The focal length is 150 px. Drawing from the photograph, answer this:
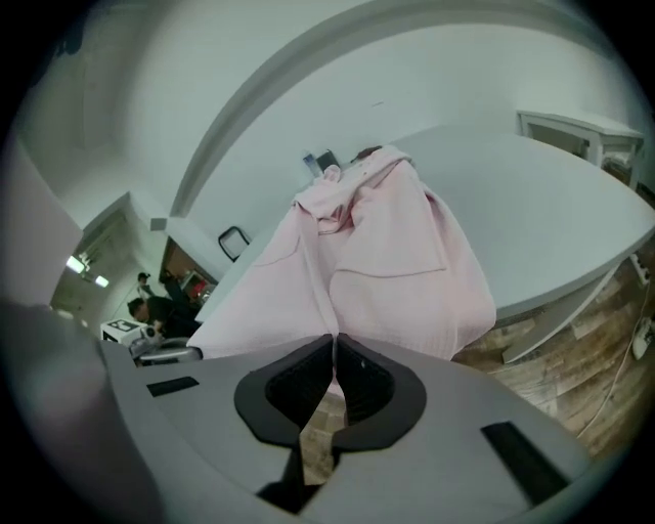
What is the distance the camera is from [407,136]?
2.145 ft

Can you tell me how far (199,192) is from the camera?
1180 millimetres

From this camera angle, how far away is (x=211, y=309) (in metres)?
0.34

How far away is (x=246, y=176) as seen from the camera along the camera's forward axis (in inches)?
40.17

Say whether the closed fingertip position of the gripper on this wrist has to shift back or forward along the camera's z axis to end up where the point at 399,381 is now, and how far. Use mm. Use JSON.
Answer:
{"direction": "back", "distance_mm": 54}

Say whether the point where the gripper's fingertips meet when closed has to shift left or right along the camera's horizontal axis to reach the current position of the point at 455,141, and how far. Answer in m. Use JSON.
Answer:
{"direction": "right", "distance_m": 0.359}

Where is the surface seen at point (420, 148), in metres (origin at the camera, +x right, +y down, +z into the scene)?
(0.276, -0.364, 0.398)

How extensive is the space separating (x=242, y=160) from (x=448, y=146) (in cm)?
126.2

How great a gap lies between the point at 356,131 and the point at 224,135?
0.95 meters

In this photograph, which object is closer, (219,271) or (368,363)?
(368,363)

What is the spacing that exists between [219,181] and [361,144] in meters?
1.20

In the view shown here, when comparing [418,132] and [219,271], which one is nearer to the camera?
[418,132]

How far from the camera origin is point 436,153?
0.31 meters

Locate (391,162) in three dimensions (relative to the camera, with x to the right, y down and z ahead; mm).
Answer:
(104, -182, 247)

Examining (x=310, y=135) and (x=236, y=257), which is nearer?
(x=310, y=135)

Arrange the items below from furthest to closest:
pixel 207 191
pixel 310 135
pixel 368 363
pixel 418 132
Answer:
pixel 207 191 > pixel 310 135 > pixel 418 132 > pixel 368 363

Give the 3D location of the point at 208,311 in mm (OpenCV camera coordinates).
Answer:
(-346, 138, 343)

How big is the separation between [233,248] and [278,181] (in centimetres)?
105.7

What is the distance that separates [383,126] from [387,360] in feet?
3.41

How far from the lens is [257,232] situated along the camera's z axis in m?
1.41

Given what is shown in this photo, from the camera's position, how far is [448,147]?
0.986ft

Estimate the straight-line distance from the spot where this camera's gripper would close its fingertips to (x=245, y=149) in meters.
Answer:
1.31

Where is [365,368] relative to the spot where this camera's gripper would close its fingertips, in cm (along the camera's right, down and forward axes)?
(2.3, 0.3, -3.6)

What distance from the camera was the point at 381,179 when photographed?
241mm

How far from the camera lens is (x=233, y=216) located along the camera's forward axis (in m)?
1.32

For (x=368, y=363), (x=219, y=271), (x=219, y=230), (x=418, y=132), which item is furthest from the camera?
(x=219, y=271)

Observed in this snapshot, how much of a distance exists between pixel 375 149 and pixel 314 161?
1.208 ft
